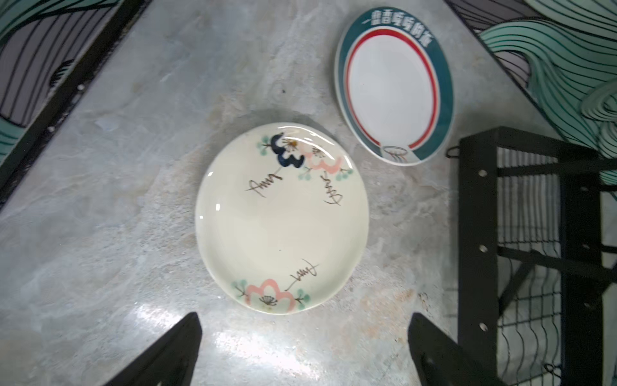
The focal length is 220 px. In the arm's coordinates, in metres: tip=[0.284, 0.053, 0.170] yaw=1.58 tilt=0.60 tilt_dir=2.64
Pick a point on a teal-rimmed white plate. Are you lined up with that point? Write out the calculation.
Teal-rimmed white plate: at (393, 82)
Where the gripper would land if it went straight down: (259, 251)
Error right in the picture ≈ 0.191 m
Error up in the picture ≈ 0.217 m
Picture right, in the arm's axes = (cos(yaw), sin(yaw)) = (cos(1.58), sin(1.58)) = (-0.009, 1.000)
Picture up, in the arm's axes = (-sin(yaw), cos(yaw)) = (-1.000, -0.009)
Move = error right × picture right + error up × picture up = 0.191 × (-0.009, 1.000) + 0.217 × (-1.000, -0.009) = (-0.219, 0.189) m
New position = tip + move = (0.284, 0.053) + (-0.219, 0.189) = (0.065, 0.242) m
Length of the move = √((-0.219)² + 0.189²) = 0.289 m
Lined up (within 0.02 m)? 0.289 ≥ 0.02, so no
